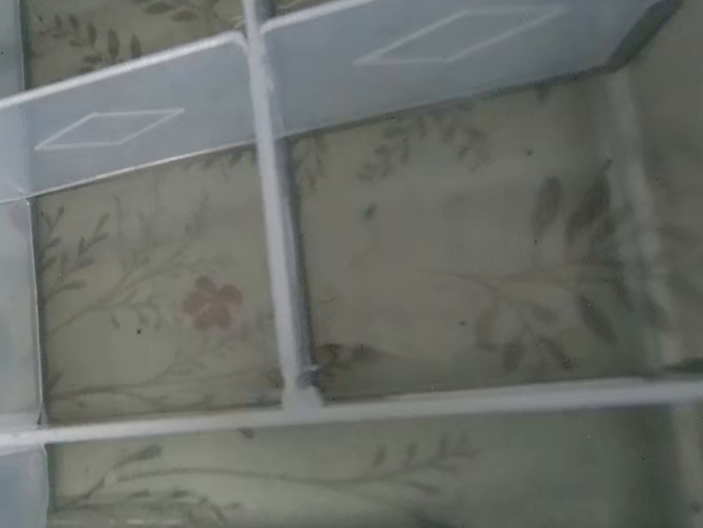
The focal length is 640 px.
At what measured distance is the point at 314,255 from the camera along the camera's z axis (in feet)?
0.551

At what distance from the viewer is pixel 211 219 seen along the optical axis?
16.9 cm

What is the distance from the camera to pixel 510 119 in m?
0.173

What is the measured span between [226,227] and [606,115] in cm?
8.6

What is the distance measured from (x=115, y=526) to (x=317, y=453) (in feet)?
0.183

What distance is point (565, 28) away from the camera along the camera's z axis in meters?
0.148

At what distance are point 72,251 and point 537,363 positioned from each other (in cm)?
11.7

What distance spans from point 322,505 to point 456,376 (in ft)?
0.137

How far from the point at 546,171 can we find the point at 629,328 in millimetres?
36

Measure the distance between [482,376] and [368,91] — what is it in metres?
0.065

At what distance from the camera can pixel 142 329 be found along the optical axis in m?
0.165

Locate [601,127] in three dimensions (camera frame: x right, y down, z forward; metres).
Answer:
(0.050, -0.027, 0.172)

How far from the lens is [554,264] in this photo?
6.61 inches

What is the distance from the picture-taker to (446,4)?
0.416 feet

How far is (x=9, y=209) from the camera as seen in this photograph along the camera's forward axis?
0.152 metres

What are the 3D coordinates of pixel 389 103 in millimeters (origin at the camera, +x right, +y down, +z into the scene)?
(7, -35, 164)

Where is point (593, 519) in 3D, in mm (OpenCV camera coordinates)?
(47, 51, 159)

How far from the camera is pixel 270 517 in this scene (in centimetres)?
15.7
